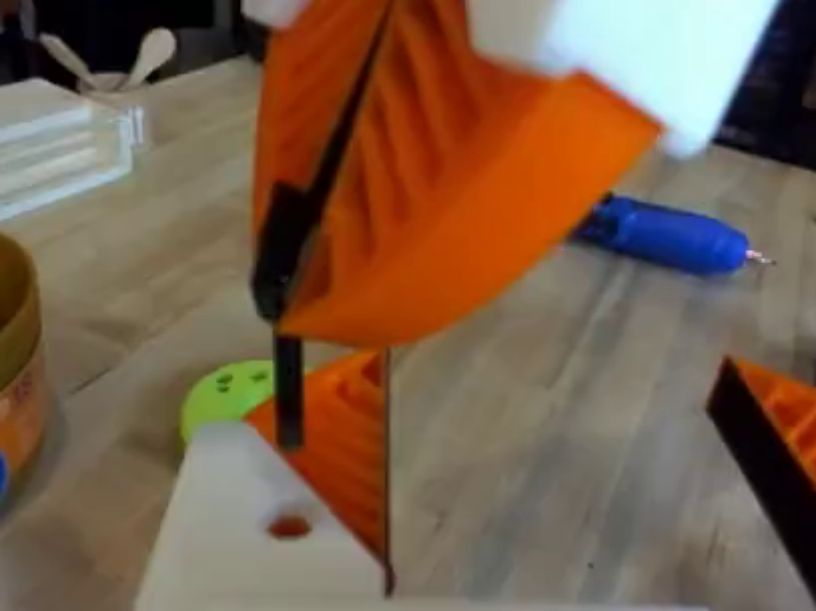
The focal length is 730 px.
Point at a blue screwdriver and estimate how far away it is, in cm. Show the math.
Pixel: (680, 239)
Opposite edges: (669, 265), (683, 210)
Size in the image = √((683 − 669)² + (265 − 210)²) = 57 px
True size ≈ 4.5 cm
Depth = focal length × true size / size in the image = 730 × 4.5 / 57 = 57.6 cm
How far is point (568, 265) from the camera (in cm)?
59.2
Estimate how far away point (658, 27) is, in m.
0.075
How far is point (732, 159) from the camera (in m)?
0.847
